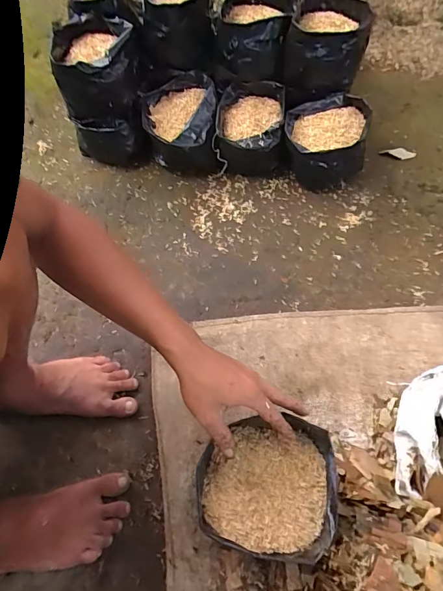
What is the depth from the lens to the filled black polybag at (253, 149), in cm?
84.1
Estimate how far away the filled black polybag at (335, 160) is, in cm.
82.6
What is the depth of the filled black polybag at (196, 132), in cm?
83.1
